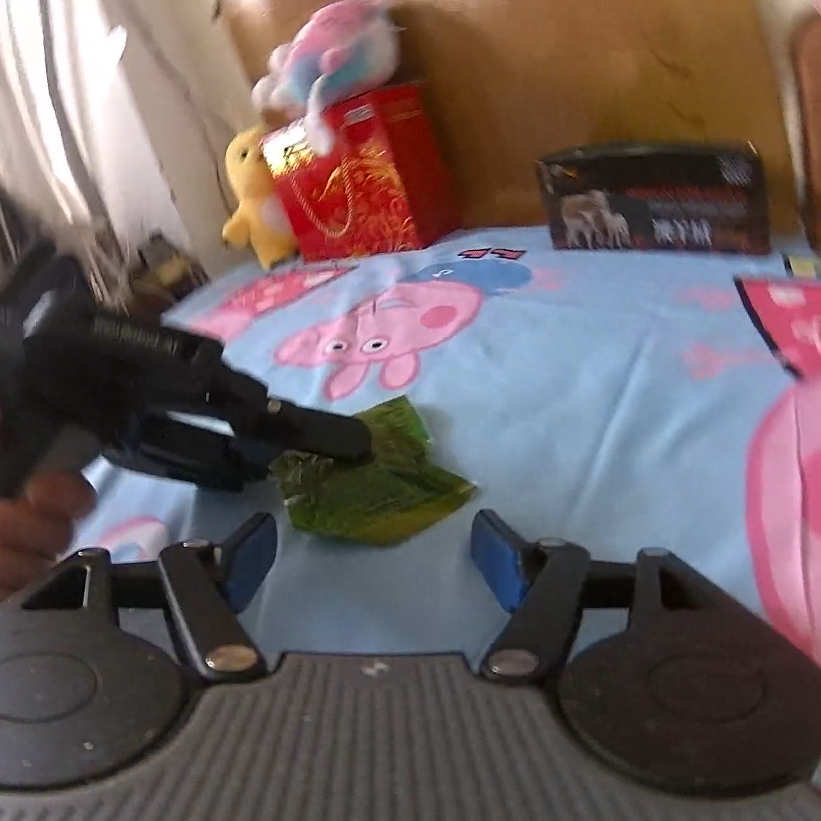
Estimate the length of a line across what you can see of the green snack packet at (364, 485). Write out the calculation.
True size ≈ 6.3 cm
Opposite edges: (292, 524), (427, 452)
Apparent size = sqrt((427 - 292)^2 + (524 - 452)^2) = 153 px
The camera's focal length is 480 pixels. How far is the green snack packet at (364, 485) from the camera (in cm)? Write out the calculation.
Distance from the camera = focal length * true size / apparent size = 480 * 6.3 / 153 = 19.8 cm
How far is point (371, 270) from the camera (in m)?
0.490
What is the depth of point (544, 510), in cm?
15.9
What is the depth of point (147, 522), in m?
0.235
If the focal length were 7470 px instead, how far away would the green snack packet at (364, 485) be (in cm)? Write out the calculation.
Distance from the camera = focal length * true size / apparent size = 7470 * 6.3 / 153 = 307.6 cm
